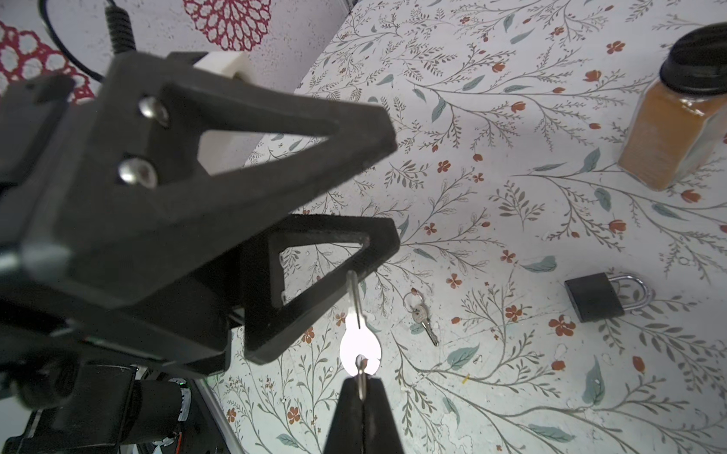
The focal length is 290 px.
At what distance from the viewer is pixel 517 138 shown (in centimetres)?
32.4

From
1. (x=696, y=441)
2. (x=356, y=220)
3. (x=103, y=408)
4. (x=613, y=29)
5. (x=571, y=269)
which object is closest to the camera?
(x=356, y=220)

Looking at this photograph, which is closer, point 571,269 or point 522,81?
point 571,269

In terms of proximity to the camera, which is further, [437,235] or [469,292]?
[437,235]

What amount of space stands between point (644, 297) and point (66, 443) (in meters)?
0.49

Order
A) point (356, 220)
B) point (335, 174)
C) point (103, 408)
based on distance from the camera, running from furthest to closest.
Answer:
point (103, 408) → point (356, 220) → point (335, 174)

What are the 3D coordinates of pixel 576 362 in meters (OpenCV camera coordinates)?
(0.164, 0.098, 0.220)

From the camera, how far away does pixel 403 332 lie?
0.29 m

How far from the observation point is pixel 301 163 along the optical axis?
0.247 ft

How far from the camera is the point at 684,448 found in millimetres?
179

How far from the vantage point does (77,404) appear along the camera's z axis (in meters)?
0.27

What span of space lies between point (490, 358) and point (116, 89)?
28.1cm

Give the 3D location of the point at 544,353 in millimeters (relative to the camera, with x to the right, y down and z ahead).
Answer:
(146, 96, 231)

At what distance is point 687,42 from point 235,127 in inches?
10.63

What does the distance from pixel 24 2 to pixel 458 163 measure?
59.3 centimetres

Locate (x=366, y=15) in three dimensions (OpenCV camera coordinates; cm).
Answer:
(0.6, -40.8, 60.1)

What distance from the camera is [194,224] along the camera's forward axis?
2.47 inches

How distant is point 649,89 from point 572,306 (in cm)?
15.7

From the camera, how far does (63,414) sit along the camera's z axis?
0.26 metres

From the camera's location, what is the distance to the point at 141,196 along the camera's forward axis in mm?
60

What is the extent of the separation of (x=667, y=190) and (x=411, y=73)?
34.3 cm

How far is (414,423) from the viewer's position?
0.25m

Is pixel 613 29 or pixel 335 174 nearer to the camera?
pixel 335 174
